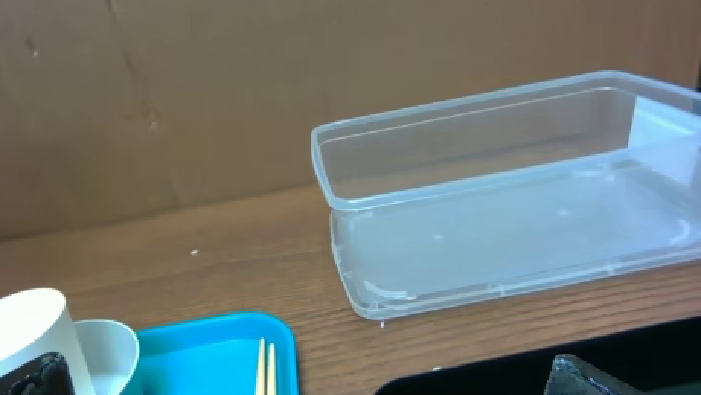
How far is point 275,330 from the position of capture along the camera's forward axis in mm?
371

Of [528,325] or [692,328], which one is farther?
[528,325]

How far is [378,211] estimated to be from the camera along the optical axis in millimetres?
340

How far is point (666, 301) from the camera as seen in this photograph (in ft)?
1.20

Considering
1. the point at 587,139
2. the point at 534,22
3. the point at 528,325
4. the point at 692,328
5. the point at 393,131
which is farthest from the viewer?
the point at 534,22

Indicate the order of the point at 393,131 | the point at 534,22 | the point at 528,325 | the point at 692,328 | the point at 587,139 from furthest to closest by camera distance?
the point at 534,22, the point at 587,139, the point at 393,131, the point at 528,325, the point at 692,328

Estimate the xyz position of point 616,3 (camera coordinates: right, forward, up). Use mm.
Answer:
(303, 593, 222)

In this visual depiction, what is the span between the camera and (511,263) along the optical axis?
39.2 centimetres

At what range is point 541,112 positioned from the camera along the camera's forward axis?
0.52 metres

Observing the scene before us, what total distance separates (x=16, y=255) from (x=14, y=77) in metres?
0.22

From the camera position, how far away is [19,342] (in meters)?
0.27

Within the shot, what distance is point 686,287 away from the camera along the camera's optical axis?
1.230 feet

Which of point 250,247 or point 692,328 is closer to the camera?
point 692,328

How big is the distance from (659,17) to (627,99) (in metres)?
0.18

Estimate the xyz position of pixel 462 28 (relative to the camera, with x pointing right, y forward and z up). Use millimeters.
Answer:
(127, 580, 194)

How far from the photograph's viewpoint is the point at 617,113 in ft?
1.69

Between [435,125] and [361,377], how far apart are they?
0.879 ft

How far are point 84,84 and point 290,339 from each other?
40.0 cm

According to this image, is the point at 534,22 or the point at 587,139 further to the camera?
the point at 534,22

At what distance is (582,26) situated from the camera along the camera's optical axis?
59.9cm

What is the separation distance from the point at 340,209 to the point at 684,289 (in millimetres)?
254

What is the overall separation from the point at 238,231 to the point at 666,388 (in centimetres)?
40.9

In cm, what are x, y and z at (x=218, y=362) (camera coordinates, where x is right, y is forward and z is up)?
(-9.9, 36.2, -12.3)
